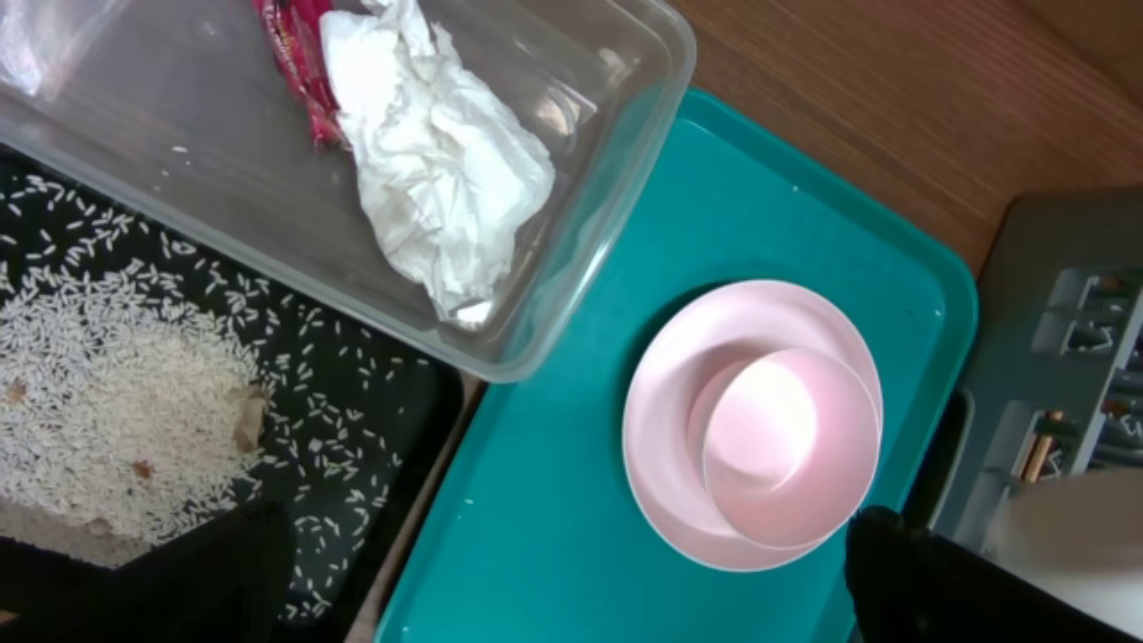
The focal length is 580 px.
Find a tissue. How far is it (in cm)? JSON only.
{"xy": [454, 167], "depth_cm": 30.1}
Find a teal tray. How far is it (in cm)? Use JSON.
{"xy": [542, 563], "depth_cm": 35.9}
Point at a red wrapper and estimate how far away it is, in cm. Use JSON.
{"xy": [299, 63], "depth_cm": 27.5}
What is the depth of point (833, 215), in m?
0.400
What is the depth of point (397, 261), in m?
0.297
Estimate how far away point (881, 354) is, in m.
0.415
